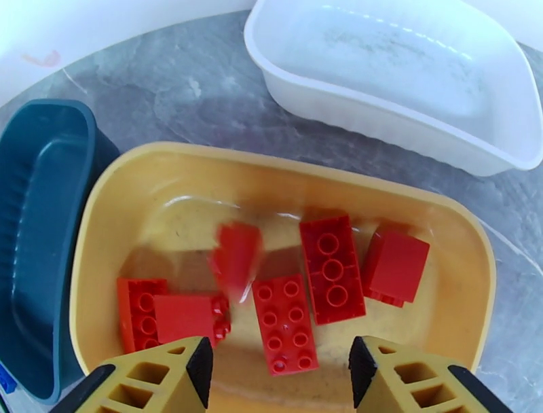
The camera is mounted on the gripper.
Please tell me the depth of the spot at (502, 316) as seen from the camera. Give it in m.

0.176 meters.

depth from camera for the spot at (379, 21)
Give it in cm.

The spot at (379, 21) sits about 22.2 centimeters away.

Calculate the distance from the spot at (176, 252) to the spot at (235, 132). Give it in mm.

That's roughly 100 millimeters.

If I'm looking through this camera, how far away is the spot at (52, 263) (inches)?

7.7 inches.

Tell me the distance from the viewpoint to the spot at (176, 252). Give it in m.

Maybe 0.194 meters.

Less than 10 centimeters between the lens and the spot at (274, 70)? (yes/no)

no

